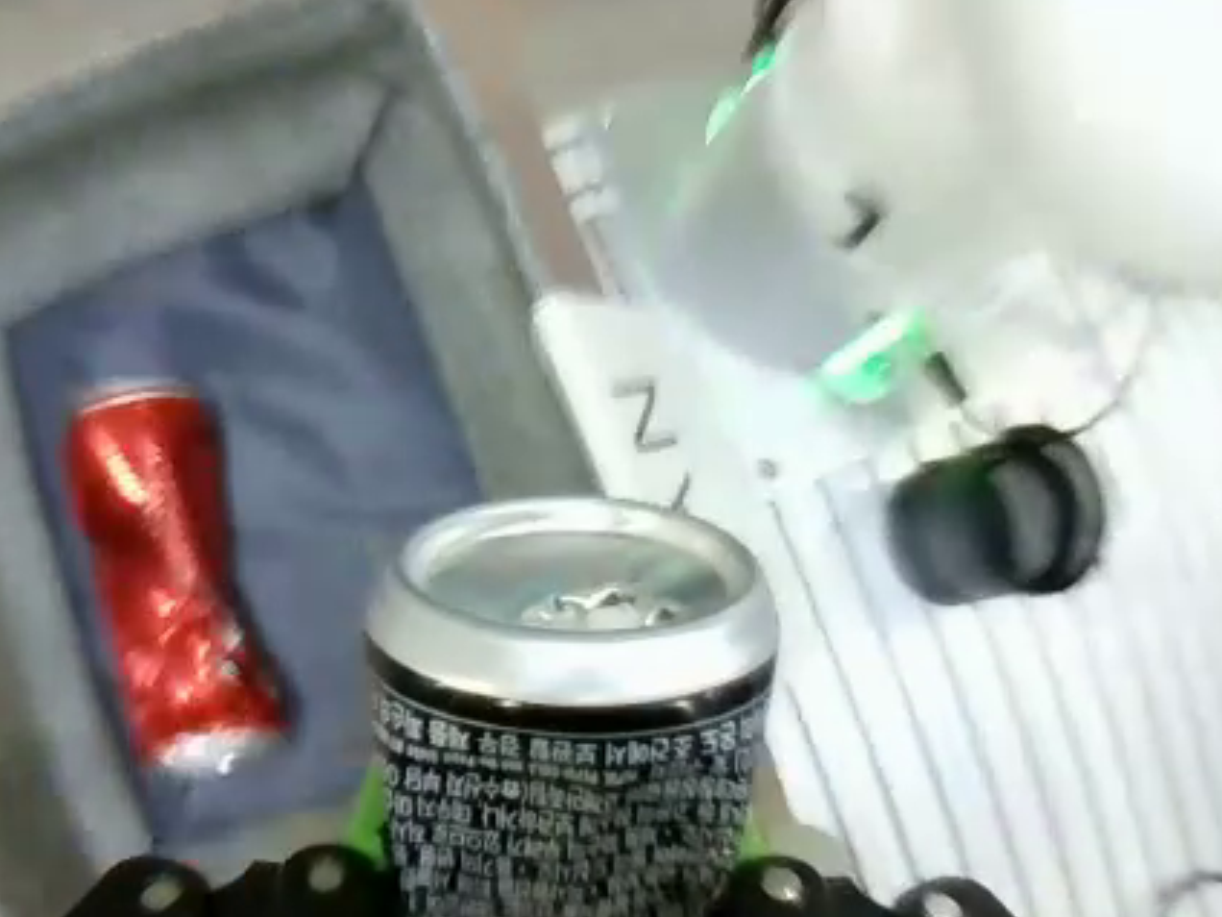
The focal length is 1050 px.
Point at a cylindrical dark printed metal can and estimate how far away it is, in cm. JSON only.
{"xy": [569, 650], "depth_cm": 10.1}
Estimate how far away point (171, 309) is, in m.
0.390
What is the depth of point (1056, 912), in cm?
50.4
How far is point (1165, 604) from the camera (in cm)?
53.1
